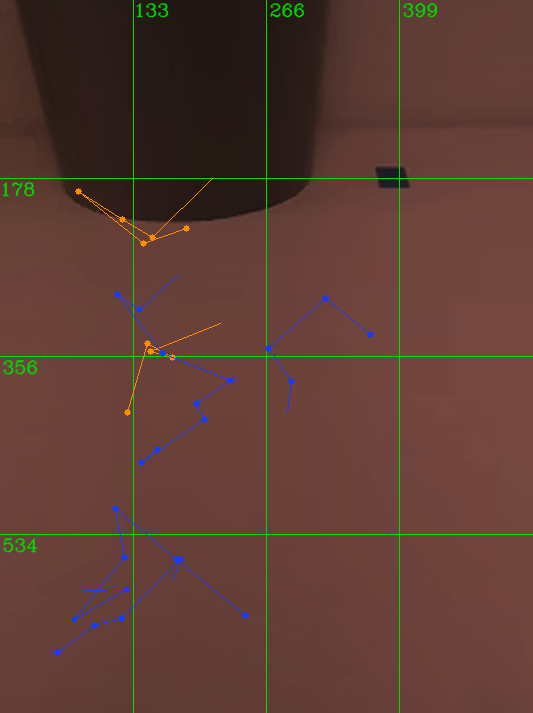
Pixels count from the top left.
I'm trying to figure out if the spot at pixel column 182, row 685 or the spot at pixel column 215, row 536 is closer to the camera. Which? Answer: spot at pixel column 182, row 685
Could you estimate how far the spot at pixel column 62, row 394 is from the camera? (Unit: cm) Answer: 33.8
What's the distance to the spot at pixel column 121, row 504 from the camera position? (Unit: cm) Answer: 28.2
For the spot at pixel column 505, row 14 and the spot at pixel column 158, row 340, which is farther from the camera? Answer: spot at pixel column 505, row 14
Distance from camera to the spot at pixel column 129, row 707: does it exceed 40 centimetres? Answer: no
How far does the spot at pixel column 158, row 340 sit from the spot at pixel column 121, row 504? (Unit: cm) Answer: 10.6
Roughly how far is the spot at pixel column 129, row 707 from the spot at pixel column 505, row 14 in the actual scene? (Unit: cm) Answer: 54.0
